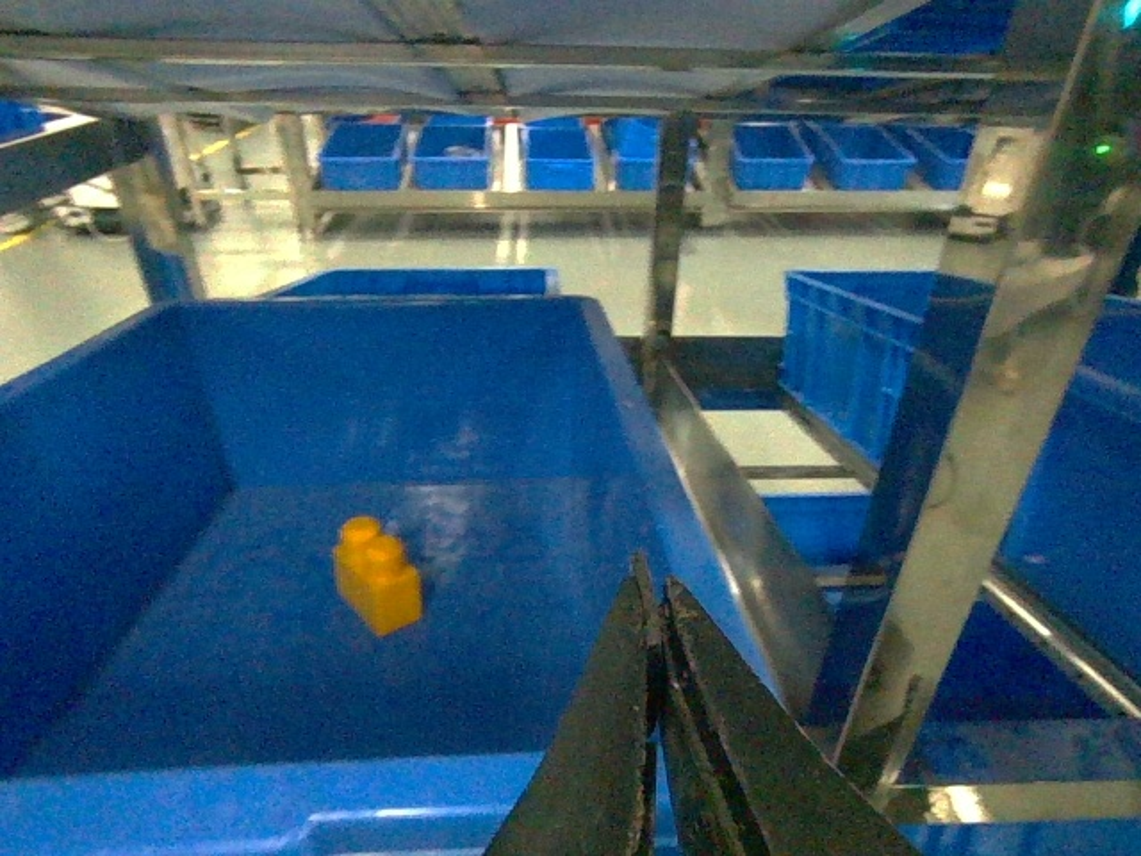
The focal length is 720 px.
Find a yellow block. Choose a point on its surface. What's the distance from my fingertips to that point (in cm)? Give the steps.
Where the fingertips would meet: pixel (645, 607), depth: about 10.0 cm
Yellow block: pixel (378, 584), depth: about 45.2 cm
Forward = object depth - fingertip depth = 45.2 - 10.0 = 35.2 cm
Right of the fingertips: about -13.7 cm
Down from the fingertips: about 6.5 cm
Distance = sqrt(forward^2 + right^2 + down^2) = sqrt(35.2^2 + (-13.7)^2 + 6.5^2) = 38.3 cm
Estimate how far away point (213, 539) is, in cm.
56.7
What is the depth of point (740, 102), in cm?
64.1
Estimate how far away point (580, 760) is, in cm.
6.8
